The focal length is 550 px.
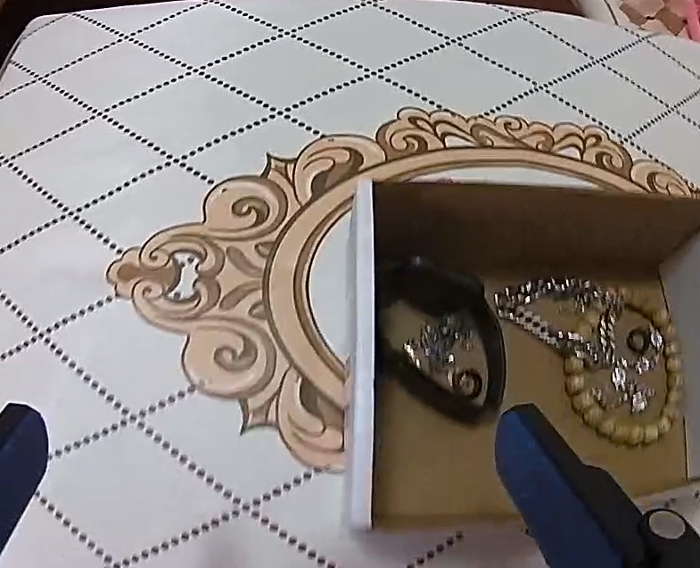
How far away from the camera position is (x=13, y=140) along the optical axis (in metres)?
0.270

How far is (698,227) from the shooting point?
0.222 meters

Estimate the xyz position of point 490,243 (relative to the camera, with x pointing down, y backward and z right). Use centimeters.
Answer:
(-1.7, -23.1, 6.1)

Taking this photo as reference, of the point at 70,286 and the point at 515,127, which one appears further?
the point at 515,127

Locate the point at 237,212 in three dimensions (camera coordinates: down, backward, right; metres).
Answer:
(-0.035, -0.262, -0.055)

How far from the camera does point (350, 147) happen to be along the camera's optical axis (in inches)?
11.07

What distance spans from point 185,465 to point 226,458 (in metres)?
0.018

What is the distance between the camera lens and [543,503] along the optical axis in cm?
9.4

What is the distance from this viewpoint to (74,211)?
25.5 centimetres

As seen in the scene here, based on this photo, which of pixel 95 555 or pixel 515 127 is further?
pixel 515 127

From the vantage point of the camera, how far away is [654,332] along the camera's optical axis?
24.9 cm

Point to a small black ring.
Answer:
[470, 382]

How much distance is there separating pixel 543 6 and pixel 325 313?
1051 mm

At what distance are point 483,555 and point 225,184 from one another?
214 millimetres

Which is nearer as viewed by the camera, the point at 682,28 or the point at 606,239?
the point at 606,239

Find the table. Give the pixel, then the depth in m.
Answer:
(175,195), 0.263 m

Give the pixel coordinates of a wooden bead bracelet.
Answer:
[626,400]

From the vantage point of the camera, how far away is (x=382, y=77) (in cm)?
30.3

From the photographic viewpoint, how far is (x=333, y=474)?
21.8 cm

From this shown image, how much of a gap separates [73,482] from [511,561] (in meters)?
0.192

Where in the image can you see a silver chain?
(553, 307)
